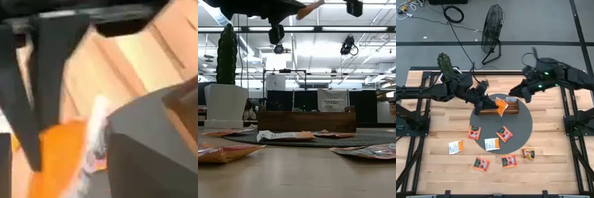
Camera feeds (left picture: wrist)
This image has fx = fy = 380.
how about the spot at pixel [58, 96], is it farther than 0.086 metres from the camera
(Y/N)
Y

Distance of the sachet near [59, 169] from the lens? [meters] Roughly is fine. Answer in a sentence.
The sachet near [59, 169] appears at a camera distance of 0.18 metres.

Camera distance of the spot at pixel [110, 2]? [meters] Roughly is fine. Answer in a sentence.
The range from the camera to the spot at pixel [110, 2] is 0.23 metres.

